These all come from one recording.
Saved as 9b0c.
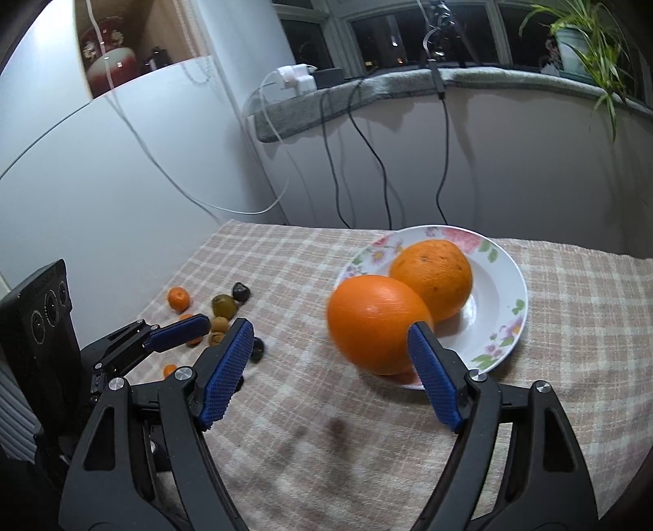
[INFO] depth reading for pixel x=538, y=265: 8.1 in
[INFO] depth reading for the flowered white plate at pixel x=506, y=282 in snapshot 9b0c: 7.2 in
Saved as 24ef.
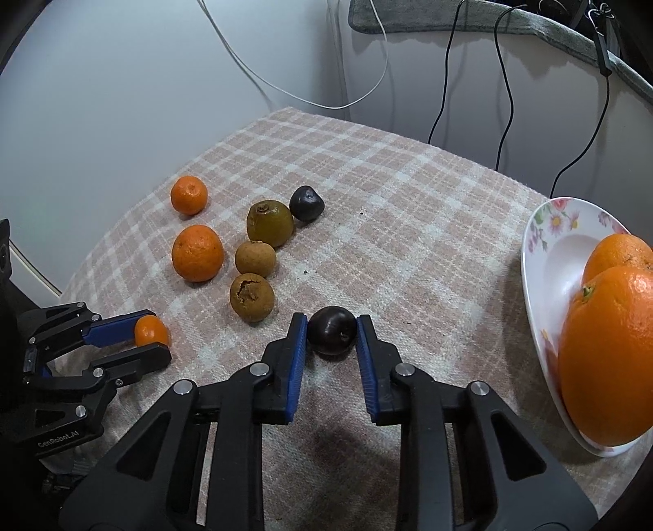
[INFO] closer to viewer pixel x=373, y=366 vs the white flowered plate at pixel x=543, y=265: pixel x=373, y=366
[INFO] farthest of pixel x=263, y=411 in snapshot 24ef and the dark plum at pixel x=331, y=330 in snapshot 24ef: the dark plum at pixel x=331, y=330 in snapshot 24ef
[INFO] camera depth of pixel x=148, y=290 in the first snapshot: 15.4 in
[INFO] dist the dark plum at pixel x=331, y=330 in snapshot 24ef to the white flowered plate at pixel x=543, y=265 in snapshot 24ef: 5.0 in
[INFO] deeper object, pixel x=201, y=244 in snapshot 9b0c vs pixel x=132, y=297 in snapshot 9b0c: pixel x=201, y=244 in snapshot 9b0c
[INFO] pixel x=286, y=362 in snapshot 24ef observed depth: 3.3 in
